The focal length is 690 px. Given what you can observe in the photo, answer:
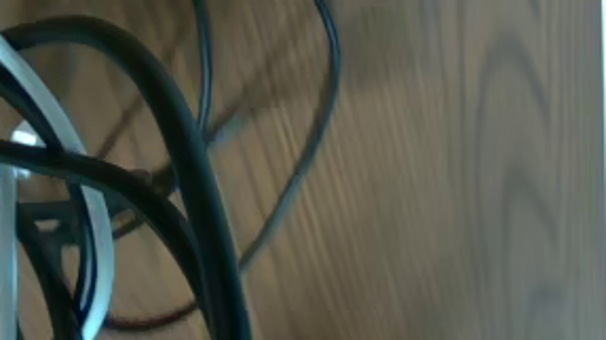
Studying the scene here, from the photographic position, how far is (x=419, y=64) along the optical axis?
0.391 metres

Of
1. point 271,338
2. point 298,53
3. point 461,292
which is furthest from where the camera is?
point 461,292

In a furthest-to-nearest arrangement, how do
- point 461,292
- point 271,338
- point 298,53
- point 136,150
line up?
point 461,292
point 271,338
point 298,53
point 136,150

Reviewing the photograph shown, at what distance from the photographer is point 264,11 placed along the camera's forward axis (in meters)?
0.315

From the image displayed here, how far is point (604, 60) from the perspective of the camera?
50.8cm

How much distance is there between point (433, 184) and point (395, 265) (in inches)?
2.23

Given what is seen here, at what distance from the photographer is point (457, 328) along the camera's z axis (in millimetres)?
521

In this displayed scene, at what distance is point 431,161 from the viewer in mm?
430

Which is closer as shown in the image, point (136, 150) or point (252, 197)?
point (136, 150)

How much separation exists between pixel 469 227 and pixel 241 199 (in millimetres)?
199

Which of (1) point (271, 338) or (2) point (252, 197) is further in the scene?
(1) point (271, 338)

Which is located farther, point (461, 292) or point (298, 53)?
point (461, 292)

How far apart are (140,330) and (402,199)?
0.177 meters

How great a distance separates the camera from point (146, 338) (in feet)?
1.124

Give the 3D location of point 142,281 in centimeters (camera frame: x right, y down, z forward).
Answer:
(-7.8, 5.4, 32.8)

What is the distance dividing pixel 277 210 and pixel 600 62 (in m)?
0.284

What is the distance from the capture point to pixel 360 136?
384 millimetres

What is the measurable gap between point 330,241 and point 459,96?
119mm

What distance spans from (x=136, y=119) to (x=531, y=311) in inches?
16.09

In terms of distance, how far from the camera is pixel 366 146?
39.0 centimetres

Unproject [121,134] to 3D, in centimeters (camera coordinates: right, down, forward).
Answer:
(-7.9, -1.6, 29.2)

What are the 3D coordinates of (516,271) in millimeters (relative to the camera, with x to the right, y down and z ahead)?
(161, 77, 542)

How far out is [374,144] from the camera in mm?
393
